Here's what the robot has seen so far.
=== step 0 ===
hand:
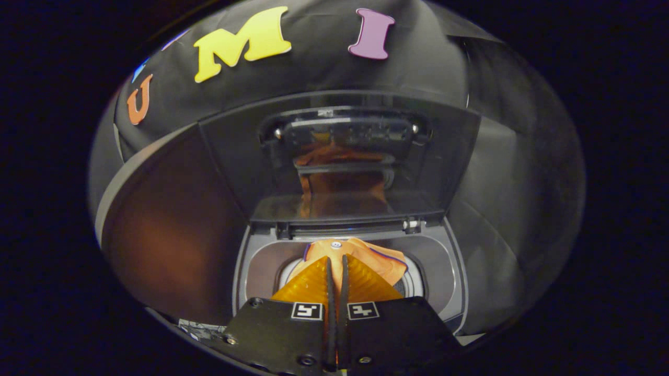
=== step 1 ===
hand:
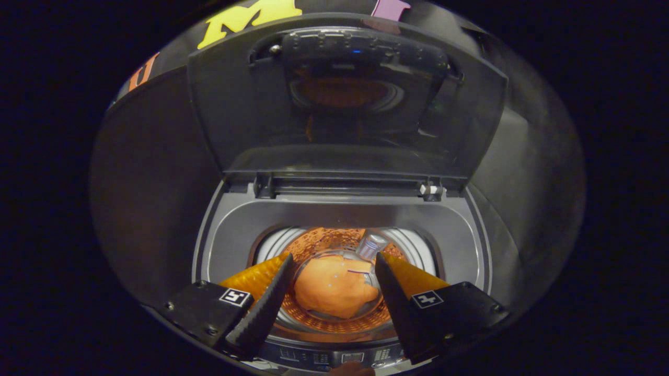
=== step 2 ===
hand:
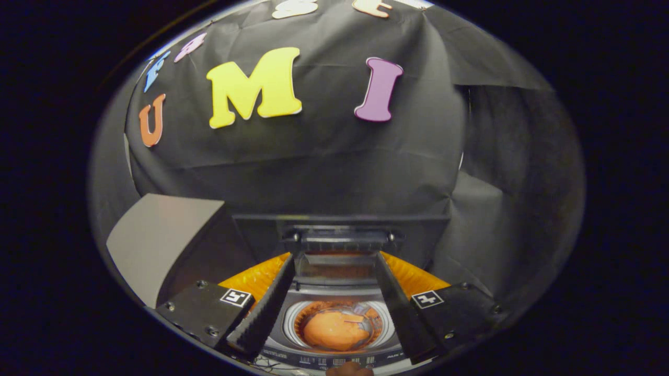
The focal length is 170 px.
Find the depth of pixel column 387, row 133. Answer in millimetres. 580
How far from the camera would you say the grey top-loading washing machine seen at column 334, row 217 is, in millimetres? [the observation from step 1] 203
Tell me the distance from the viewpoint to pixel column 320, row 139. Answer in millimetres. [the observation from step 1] 158
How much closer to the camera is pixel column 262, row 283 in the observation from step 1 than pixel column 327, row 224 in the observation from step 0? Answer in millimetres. 158
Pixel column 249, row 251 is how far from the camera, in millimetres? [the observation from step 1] 187
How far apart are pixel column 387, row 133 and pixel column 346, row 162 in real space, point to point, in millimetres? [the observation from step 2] 205
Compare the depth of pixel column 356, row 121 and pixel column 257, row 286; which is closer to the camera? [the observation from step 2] pixel column 257, row 286
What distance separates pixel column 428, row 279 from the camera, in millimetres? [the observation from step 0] 218
